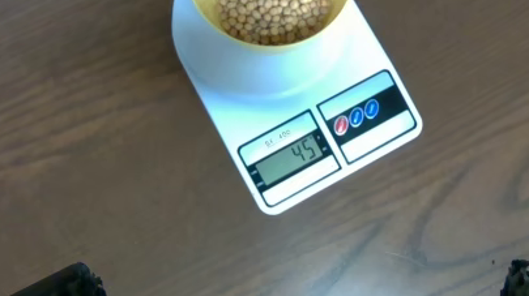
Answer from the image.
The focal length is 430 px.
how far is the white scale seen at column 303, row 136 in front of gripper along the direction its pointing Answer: Around 9.4 in forward.
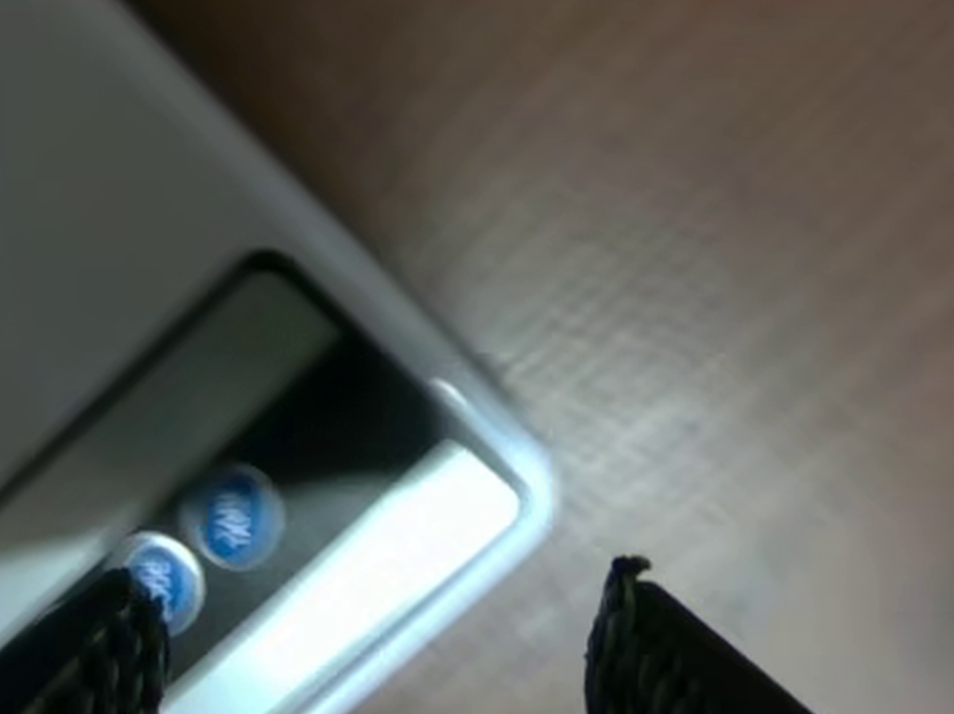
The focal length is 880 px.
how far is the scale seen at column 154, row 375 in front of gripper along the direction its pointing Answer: Around 0.7 in forward.
